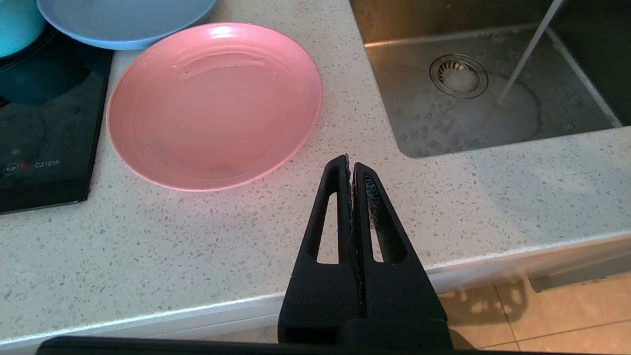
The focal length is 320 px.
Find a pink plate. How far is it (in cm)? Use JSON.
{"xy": [214, 106], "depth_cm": 33.9}
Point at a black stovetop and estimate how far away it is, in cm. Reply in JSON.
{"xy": [44, 148], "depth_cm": 30.6}
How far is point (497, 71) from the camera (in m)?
0.631
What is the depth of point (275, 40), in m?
0.342
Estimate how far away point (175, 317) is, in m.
0.249
